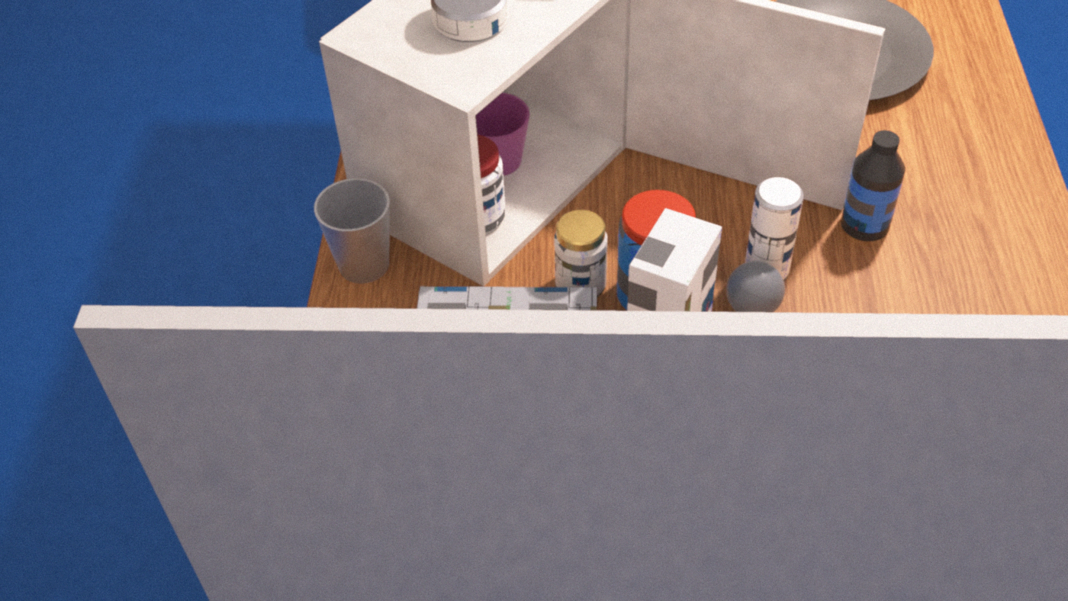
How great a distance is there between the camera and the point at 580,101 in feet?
5.20

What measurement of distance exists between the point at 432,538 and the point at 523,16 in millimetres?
625

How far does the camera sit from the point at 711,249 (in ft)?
4.02

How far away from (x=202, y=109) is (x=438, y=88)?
203.6cm

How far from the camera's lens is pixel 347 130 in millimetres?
1413

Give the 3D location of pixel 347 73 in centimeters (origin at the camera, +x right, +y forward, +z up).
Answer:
(-20.7, 133.6, 25.2)

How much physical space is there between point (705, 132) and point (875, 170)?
0.22 metres

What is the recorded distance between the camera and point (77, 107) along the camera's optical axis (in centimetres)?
316.2

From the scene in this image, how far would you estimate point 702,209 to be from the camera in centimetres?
152.1

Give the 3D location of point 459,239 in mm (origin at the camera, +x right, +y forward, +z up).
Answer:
(-87, 1413, 71)

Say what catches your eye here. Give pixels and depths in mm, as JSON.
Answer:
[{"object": "jar", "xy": [580, 251], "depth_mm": 1356}, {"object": "cup", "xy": [355, 211], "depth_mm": 1454}]

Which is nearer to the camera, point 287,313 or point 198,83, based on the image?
point 287,313

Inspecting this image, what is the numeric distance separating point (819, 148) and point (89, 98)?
233.1 cm

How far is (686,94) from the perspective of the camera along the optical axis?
4.880 ft

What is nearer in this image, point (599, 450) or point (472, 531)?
point (599, 450)

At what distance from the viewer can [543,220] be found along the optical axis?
4.923 ft

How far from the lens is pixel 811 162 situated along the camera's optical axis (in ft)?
4.84

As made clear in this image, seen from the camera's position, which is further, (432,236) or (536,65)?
(536,65)
